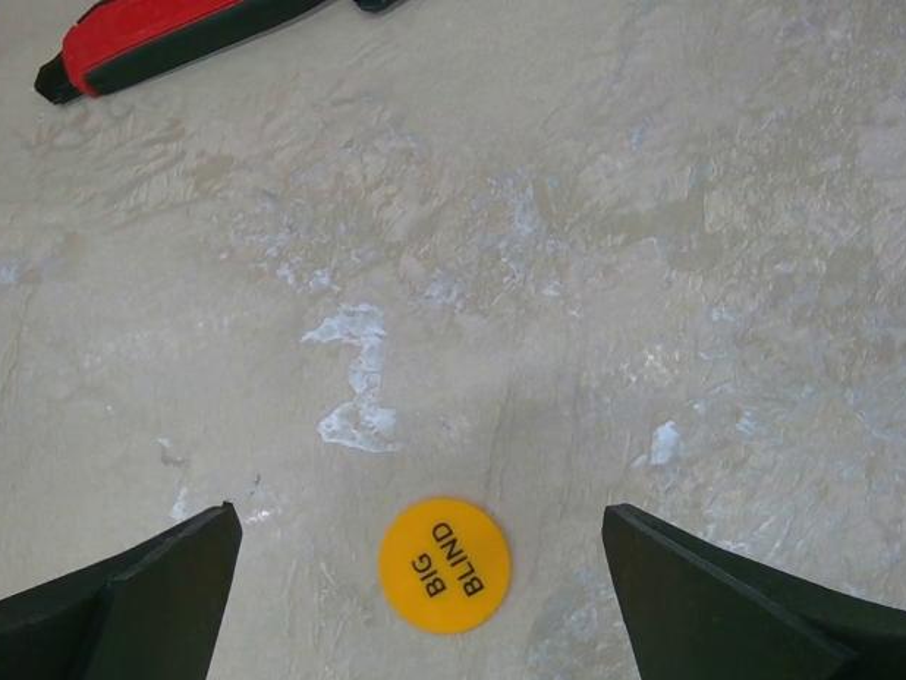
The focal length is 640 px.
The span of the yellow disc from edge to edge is 4.9 centimetres.
